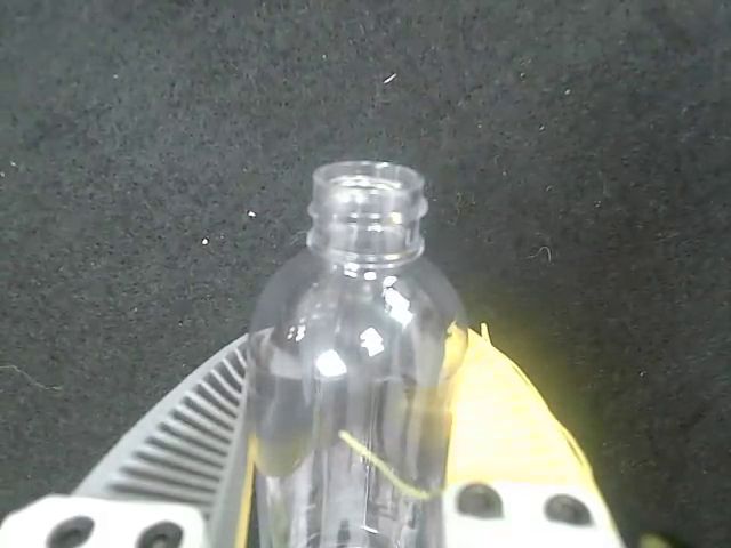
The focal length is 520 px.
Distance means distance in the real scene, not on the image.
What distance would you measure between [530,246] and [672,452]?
0.08 meters

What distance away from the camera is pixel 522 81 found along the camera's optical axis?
13.1 centimetres

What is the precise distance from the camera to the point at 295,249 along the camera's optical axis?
0.14m

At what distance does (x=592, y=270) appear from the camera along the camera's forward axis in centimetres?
14.2

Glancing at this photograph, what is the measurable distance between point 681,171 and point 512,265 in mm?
48

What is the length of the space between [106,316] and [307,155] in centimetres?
7.5

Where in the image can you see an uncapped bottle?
(356,308)

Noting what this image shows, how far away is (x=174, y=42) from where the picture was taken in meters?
0.13

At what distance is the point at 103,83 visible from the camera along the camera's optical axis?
135 millimetres

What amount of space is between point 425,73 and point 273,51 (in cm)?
3.9

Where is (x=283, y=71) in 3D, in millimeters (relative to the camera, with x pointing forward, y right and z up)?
(132, -17, 50)

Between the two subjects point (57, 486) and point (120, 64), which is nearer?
point (120, 64)

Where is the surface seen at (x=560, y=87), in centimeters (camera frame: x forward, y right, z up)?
(13.1, 5.2, 4.5)

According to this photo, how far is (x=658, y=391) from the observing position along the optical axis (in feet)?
0.49

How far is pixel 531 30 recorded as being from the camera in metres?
0.13

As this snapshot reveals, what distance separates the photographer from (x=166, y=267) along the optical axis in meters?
0.15
